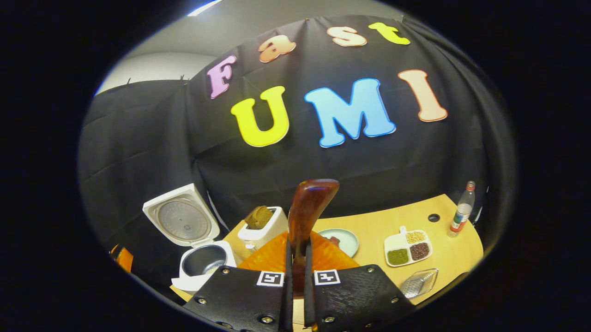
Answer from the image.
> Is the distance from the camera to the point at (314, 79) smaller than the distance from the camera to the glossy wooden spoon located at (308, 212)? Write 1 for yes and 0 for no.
0
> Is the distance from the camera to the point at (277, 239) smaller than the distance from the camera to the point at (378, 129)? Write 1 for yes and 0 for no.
1
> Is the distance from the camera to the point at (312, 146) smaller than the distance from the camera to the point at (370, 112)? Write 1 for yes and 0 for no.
0
